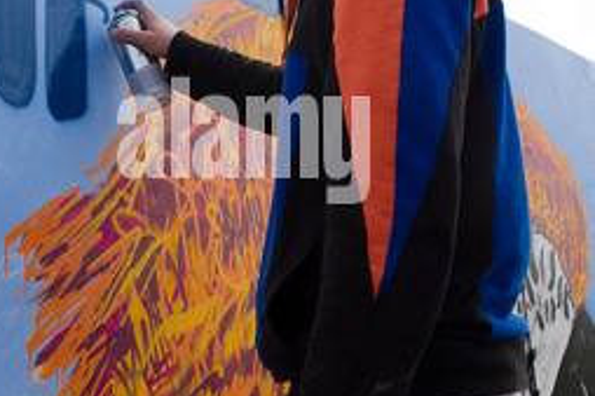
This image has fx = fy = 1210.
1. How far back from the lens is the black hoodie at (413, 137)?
Looks like 1.150 metres.
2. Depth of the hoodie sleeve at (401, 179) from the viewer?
It's 1.144 metres away.
